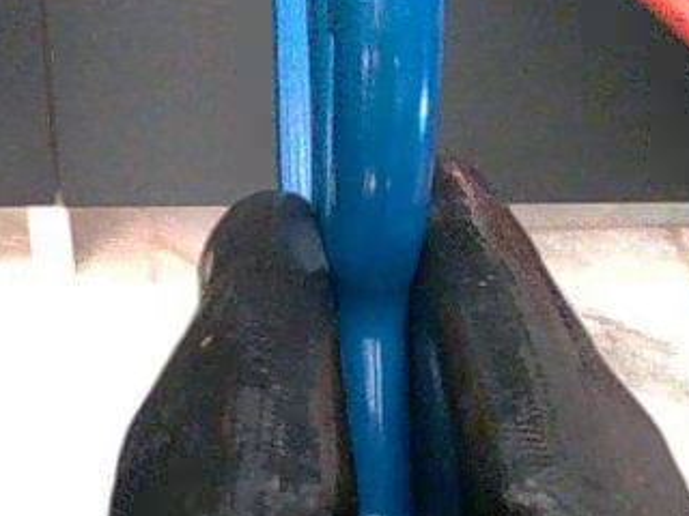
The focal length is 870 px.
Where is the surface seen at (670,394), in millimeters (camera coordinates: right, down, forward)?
(359, 153, 1013)

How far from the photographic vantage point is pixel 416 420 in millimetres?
74

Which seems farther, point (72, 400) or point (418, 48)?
point (72, 400)

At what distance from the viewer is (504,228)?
3.16 inches

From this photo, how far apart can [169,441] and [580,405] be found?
29 millimetres

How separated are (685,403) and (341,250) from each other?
1.019m

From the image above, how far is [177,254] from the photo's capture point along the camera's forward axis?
3.258 ft

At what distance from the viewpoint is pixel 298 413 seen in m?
0.061

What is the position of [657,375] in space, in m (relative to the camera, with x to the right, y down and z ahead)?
(0.349, 0.133, 1.026)

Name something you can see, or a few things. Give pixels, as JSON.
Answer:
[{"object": "blue hanger", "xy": [386, 29]}]

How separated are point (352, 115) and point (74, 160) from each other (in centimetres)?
61.1

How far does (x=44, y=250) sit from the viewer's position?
932 millimetres

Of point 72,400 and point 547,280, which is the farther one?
point 72,400

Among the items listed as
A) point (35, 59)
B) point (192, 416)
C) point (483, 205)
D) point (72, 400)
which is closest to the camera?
point (192, 416)

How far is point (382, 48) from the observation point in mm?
71

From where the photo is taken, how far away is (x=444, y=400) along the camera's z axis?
6.7 cm

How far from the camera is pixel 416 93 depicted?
73 mm
